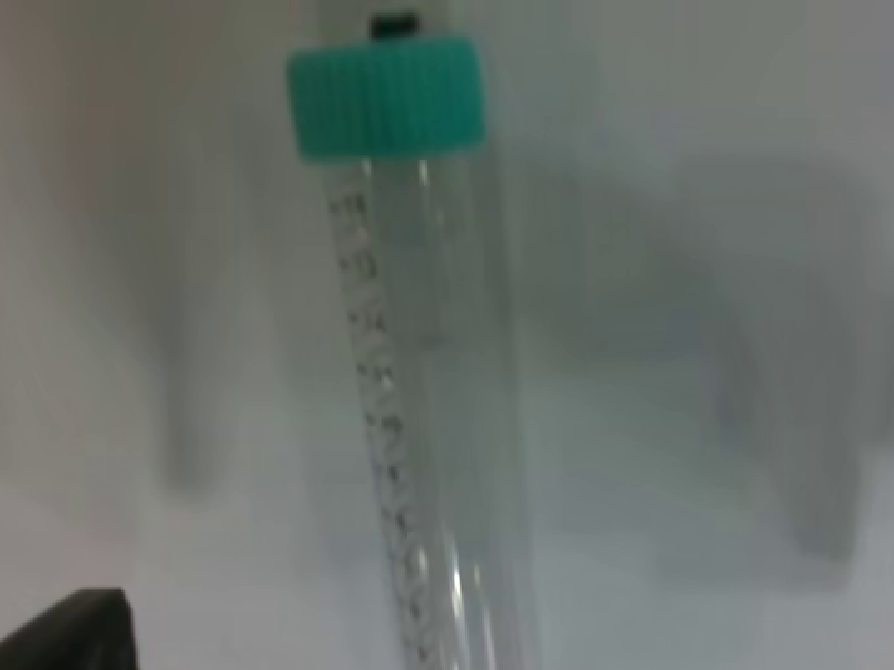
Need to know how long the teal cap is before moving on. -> ~2.3 cm
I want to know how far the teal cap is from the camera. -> ~11.6 cm
